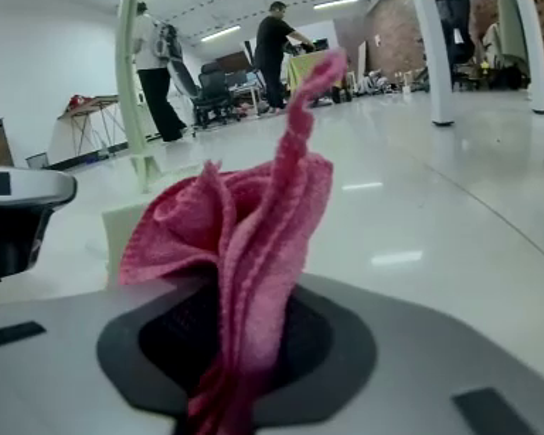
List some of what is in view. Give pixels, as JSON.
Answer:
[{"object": "grip", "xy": [10, 220]}]

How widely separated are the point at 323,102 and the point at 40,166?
3.730 meters

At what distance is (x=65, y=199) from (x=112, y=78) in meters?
4.230

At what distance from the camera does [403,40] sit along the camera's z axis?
3.207m

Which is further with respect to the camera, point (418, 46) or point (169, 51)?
point (418, 46)

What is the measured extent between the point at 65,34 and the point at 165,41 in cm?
238.6

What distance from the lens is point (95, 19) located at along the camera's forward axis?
6.168 feet

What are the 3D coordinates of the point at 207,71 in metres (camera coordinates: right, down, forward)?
(-1.073, -2.475, 2.985)

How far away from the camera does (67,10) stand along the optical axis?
136.6 cm

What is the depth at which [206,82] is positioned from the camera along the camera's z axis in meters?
3.021

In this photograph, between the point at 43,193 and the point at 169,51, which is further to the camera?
the point at 169,51

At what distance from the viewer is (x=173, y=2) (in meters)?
2.638

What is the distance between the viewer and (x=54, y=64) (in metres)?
1.550

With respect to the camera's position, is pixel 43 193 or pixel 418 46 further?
pixel 418 46

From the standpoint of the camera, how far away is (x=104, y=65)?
2.334 meters

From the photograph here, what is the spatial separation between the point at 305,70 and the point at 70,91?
342.8 centimetres

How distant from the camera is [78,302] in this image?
0.242 ft

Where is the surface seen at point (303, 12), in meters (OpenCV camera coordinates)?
(1.085, -5.351, 4.087)
